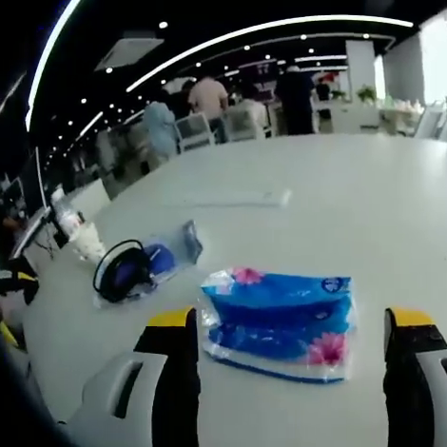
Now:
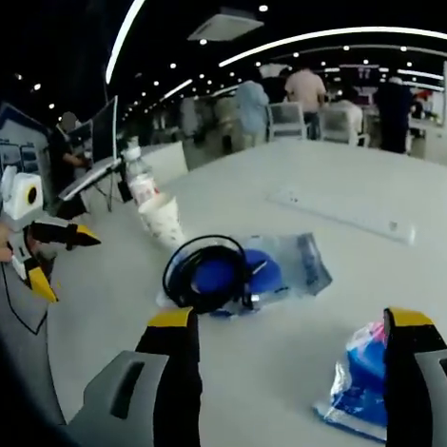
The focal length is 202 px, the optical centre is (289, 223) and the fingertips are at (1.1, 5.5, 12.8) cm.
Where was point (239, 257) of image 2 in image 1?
[140, 251]
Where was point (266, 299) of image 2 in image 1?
[161, 274]
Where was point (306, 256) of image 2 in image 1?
[187, 236]
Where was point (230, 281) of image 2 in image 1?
[135, 269]
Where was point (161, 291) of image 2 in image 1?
[96, 295]
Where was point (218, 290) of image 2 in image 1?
[129, 278]
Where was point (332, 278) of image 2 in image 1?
[202, 246]
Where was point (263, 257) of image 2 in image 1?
[158, 246]
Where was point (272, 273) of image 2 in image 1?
[165, 256]
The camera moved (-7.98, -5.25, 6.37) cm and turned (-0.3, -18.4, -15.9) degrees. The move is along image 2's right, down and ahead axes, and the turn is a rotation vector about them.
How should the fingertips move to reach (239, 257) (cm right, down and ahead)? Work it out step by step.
In image 1: (140, 251)
Lens distortion: too large to triangulate
Estimated depth: about 23.7 cm
Right of the camera: about -6.1 cm
Down from the camera: about 4.1 cm
Offset = (right, down, depth) - fingertips = (-6.1, 4.1, 23.7) - (1.1, 5.5, 12.8) = (-7.2, -1.4, 10.9) cm
Would closing now pinch that exact spot? no
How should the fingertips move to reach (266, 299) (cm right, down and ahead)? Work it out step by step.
In image 1: (161, 274)
Lens distortion: significant, but it mostly cancels in the depth
Without the rotation = (161, 274) rotated by (0.3, 18.4, 15.9) degrees = (231, 242)
Parallax in y = 242 - 299 = -57 px
Pixels from centre = 242 - 223 = 19 px
Depth = (focal length * move down - pixels from centre * move ahead) / parallax = (202 * (-5.25) - 19 * 6.37) / (-57) = (-1060.5 - 121.03) / (-57) = -1181.53 / (-57) = 20.7 cm
Right of the camera: about -2.5 cm
Down from the camera: about 8.2 cm
Offset = (right, down, depth) - fingertips = (-2.5, 8.2, 20.7) - (1.1, 5.5, 12.8) = (-3.6, 2.7, 7.9) cm
Would closing now pinch that exact spot? no
